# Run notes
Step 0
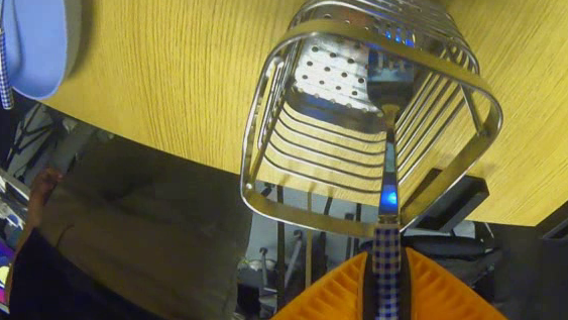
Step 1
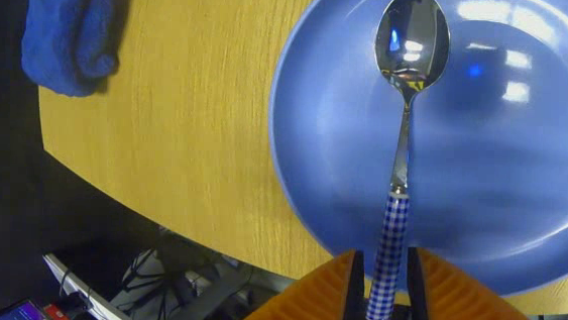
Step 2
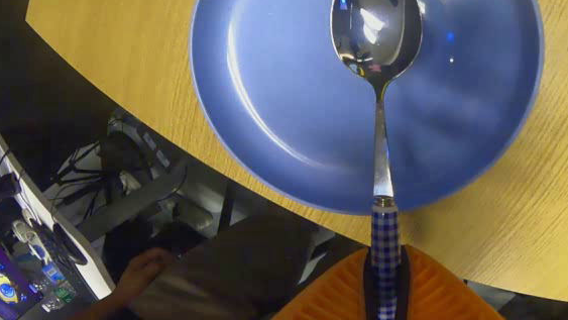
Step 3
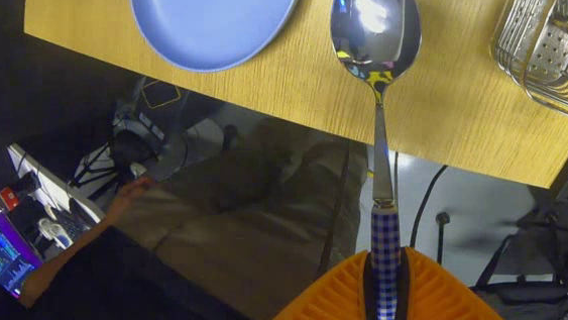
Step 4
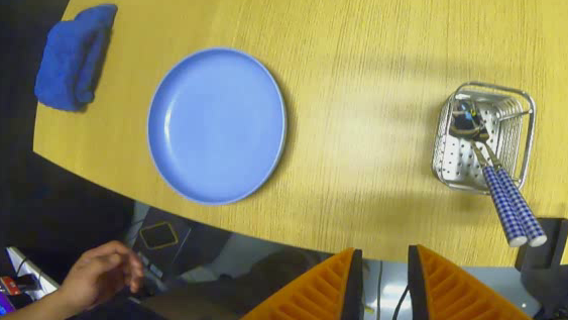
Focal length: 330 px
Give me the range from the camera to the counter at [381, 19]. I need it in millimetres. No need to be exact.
About 346 mm
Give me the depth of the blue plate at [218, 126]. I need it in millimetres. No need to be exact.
About 409 mm
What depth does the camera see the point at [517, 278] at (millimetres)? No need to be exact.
About 932 mm
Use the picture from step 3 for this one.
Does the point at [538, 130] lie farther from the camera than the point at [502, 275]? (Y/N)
N
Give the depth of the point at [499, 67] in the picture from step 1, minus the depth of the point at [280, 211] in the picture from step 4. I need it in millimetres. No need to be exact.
-266 mm
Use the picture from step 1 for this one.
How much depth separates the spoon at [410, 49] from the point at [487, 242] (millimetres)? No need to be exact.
About 22 mm
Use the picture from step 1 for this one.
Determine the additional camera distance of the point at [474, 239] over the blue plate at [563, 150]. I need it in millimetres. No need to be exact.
About 30 mm
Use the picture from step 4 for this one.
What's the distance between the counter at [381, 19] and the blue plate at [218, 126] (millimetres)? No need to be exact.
About 248 mm
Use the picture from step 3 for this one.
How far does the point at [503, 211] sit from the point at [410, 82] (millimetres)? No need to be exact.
About 1201 mm
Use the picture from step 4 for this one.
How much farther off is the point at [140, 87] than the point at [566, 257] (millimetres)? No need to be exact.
About 195 mm
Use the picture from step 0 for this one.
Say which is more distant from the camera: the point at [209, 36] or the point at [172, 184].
The point at [172, 184]
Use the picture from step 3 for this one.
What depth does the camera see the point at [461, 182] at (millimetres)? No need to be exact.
About 1126 mm
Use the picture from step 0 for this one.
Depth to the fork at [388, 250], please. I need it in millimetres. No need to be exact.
About 120 mm
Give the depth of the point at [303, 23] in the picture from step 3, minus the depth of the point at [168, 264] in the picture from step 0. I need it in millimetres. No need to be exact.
-146 mm
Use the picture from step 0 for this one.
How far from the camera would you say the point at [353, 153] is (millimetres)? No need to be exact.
About 263 mm
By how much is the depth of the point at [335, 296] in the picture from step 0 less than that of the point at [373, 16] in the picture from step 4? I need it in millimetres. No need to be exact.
242 mm
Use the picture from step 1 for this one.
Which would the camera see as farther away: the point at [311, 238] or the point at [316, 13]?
The point at [311, 238]
